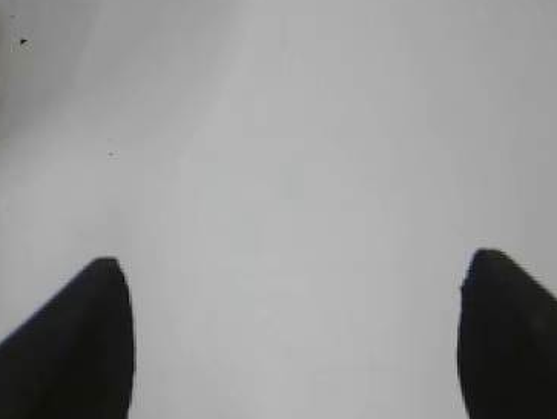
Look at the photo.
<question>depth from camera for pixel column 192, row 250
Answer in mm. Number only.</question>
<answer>359</answer>
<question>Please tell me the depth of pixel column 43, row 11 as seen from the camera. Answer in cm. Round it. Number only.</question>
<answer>43</answer>
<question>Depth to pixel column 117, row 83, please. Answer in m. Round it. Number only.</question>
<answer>0.40</answer>
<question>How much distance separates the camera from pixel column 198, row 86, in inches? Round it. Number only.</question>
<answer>16</answer>
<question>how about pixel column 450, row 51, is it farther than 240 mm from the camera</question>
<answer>yep</answer>
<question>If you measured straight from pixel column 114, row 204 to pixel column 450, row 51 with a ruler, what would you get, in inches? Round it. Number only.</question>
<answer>8</answer>
